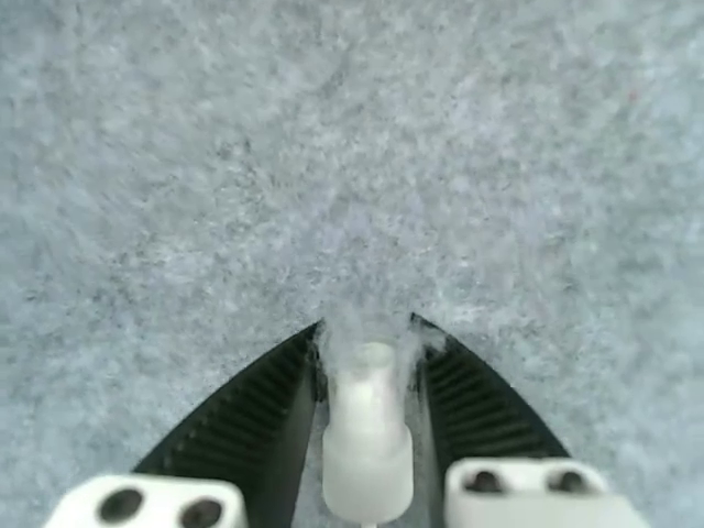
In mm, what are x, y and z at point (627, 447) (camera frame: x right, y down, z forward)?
(73, 48, 132)

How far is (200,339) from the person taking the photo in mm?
124

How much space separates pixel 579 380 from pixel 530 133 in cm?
6.3

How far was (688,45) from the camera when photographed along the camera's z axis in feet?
0.302

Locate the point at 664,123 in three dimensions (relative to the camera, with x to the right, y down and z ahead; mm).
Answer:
(61, -27, 98)

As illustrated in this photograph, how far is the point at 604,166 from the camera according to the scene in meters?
0.102

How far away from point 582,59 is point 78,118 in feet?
0.332

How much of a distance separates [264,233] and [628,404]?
0.100 metres

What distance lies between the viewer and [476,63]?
9.5 cm

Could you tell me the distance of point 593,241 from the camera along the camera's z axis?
0.108 metres

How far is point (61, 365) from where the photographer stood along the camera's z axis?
0.423ft

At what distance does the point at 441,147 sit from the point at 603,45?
3.4 cm

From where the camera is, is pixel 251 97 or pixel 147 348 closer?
pixel 251 97

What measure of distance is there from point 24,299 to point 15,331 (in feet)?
0.034

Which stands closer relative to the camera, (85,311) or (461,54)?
(461,54)

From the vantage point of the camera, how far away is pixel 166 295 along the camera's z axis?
119 millimetres

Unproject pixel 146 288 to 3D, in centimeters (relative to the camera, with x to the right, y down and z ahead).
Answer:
(-4.9, 0.6, 11.9)

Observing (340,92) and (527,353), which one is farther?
(527,353)

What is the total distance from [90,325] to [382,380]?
0.240 ft

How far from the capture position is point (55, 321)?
124 mm

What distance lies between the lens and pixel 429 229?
109 millimetres
